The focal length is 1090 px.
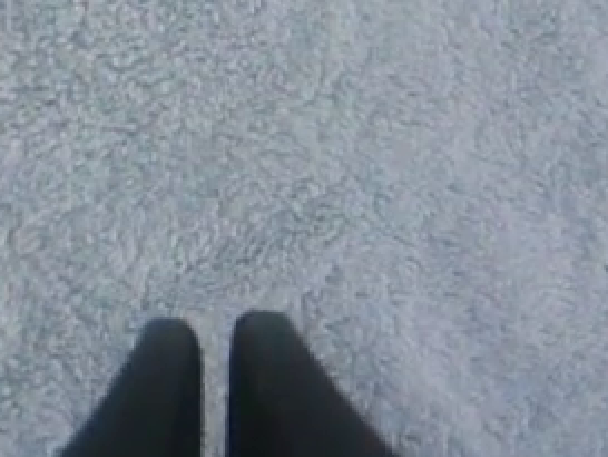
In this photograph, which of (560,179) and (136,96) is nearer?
(136,96)

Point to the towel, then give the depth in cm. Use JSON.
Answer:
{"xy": [442, 50], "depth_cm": 24.4}

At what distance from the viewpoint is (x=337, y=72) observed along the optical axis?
0.23 m

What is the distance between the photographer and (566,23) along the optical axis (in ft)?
0.85

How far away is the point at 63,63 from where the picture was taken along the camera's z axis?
21.0cm

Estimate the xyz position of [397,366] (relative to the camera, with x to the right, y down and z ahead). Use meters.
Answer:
(0.019, 0.028, 0.229)

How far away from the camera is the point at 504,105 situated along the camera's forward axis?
0.25 meters

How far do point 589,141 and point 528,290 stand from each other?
1.53 inches

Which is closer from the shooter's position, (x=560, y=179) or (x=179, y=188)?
(x=179, y=188)

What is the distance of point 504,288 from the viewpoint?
0.24m

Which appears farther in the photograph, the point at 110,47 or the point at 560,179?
the point at 560,179

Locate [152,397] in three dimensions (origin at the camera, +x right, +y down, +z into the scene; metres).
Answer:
(-0.013, 0.015, 0.095)

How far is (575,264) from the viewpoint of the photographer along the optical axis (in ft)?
0.82

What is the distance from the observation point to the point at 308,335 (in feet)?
0.73

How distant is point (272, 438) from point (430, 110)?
0.16 m

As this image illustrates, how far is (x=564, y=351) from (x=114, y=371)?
3.91 inches

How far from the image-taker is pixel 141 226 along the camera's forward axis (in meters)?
0.21
